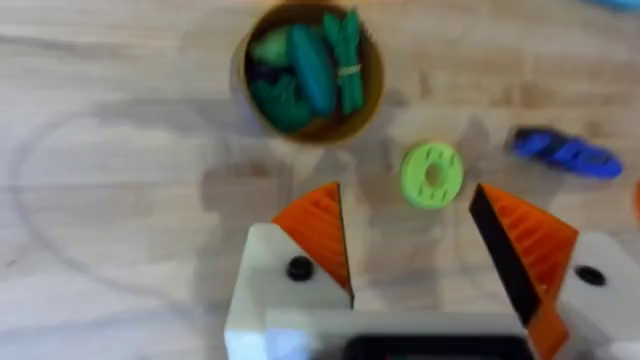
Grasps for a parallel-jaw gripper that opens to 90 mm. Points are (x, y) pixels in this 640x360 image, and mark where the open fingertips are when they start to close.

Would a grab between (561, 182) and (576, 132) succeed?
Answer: Yes

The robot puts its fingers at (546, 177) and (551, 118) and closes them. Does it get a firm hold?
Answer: Yes

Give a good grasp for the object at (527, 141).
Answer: [[556, 173], [565, 132]]

